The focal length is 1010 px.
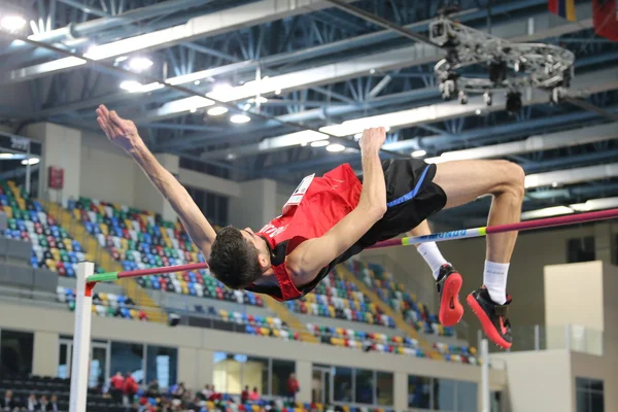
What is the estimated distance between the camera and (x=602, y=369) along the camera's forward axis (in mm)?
23812

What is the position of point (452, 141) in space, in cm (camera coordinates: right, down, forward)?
(301, -135, 2119)

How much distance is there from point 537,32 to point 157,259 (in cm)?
947

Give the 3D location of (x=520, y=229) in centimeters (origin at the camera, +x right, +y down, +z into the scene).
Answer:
(93, 10, 443)

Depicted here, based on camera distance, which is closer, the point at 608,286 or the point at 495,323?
the point at 495,323

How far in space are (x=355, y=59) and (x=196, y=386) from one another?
259 inches

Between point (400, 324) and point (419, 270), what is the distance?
245 centimetres

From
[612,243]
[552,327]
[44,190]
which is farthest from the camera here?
[612,243]

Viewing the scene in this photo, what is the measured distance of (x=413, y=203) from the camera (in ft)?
14.6

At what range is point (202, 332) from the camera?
18328mm

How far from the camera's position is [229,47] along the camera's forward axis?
695 inches

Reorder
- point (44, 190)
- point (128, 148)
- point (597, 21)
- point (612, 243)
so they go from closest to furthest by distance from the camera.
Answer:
1. point (128, 148)
2. point (597, 21)
3. point (44, 190)
4. point (612, 243)

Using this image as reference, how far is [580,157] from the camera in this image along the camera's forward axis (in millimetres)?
22672

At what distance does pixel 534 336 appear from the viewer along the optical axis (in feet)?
76.5

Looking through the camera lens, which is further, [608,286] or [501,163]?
[608,286]

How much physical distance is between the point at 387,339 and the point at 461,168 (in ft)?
60.0

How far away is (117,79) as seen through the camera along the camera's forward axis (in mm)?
19109

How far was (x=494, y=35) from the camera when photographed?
48.2 ft

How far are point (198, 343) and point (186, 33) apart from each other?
614 cm

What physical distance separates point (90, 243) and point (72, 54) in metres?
5.19

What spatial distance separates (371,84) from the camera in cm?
1941

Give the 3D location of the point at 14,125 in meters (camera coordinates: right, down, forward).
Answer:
(-5.86, -1.61, 20.16)

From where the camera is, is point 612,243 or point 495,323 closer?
point 495,323
